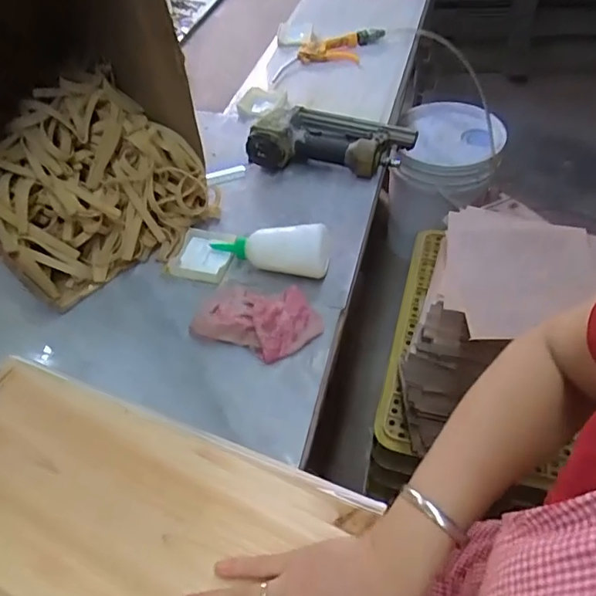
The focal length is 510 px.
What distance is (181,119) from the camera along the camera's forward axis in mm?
665

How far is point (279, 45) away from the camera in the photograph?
1061 mm

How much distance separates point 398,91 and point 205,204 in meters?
0.633

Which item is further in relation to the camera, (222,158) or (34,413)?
(222,158)

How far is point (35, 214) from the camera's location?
1.997ft

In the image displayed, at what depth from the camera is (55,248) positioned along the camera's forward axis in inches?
24.38

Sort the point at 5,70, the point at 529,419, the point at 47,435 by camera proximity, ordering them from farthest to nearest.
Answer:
the point at 5,70 → the point at 47,435 → the point at 529,419

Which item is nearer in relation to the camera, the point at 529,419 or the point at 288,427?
the point at 529,419

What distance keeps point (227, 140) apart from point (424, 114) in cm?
74.0

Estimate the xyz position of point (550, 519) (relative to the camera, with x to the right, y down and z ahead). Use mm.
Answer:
(112, 99, 227)

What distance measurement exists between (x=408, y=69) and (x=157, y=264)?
70.4 cm

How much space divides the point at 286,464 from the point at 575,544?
12.17 inches

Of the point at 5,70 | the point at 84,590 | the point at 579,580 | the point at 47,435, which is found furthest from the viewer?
the point at 5,70

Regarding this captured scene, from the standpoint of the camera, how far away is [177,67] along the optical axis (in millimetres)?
598

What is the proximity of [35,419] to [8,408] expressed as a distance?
0.034 meters

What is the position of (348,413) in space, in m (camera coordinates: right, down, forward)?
(0.122, 0.279, 1.231)

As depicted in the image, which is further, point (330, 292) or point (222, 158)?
point (222, 158)

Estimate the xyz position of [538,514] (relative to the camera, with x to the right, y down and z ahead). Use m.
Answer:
(0.110, 0.099, 0.233)

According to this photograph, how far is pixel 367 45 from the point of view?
1.033 meters

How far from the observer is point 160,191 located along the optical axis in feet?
2.177

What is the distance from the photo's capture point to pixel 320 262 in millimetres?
639

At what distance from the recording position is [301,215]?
0.741 metres

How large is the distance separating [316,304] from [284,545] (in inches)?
10.71
